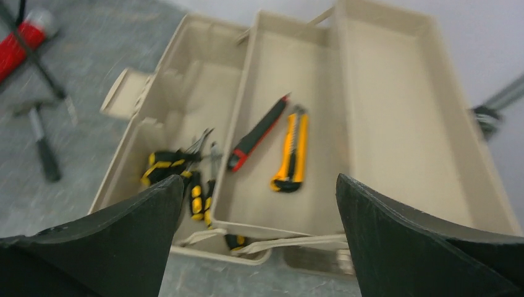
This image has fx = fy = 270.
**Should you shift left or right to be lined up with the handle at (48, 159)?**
left

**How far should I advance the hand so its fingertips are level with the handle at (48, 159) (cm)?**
roughly 16.8 centimetres

